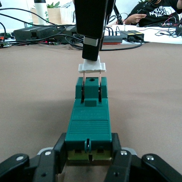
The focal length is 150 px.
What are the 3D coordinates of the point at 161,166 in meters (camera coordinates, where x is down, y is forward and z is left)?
(0.051, 0.095, -0.048)

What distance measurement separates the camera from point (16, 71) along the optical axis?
0.380 meters

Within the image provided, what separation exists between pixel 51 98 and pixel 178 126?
7.77 inches

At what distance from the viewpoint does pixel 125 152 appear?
0.114 meters

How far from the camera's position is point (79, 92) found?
0.189 meters

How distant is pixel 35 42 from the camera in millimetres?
643

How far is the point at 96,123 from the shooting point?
150 millimetres

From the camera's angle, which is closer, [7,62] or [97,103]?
[97,103]

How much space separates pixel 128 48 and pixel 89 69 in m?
0.370

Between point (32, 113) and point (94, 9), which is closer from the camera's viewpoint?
point (94, 9)

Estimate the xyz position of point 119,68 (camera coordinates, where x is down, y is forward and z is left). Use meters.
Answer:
(-0.058, 0.366, -0.073)

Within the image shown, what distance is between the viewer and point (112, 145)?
13.1cm

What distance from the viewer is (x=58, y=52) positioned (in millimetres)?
523

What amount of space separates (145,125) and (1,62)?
45.1cm

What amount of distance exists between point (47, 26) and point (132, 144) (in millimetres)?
727

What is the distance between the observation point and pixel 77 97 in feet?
0.625

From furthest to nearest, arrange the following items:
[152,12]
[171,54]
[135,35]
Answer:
[152,12] > [135,35] > [171,54]

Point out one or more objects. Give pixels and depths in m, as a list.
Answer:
- load switch (89, 121): 0.153 m
- white lever (91, 68): 0.205 m
